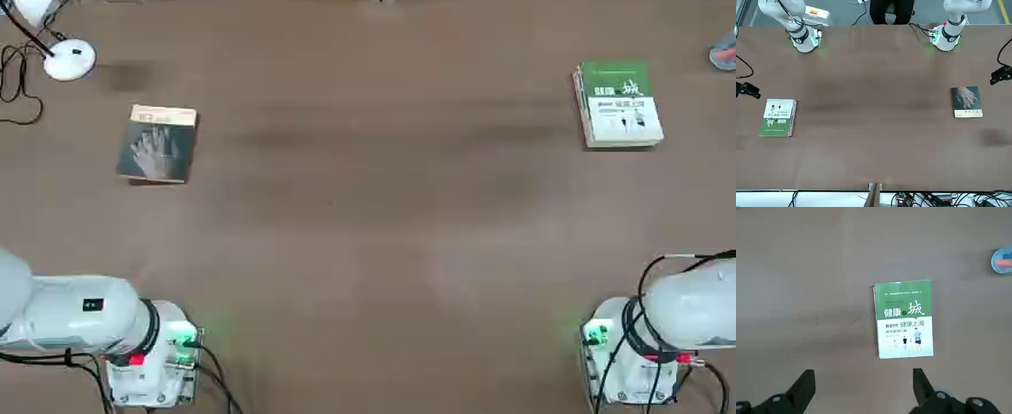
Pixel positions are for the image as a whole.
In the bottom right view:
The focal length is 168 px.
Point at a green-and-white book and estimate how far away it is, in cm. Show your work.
Position in the image: (903, 319)
Edge pixels: (901, 282), (906, 357)
Span in pixels = √((906 - 901)² + (357 - 282)²) = 75 px
Real span ≈ 23.9 cm
Distance from the camera = focal length × real span / span in pixels = 168 × 23.9 / 75 = 53.5 cm
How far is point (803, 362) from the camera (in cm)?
57.9
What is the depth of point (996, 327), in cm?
57.1
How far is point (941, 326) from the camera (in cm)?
56.9
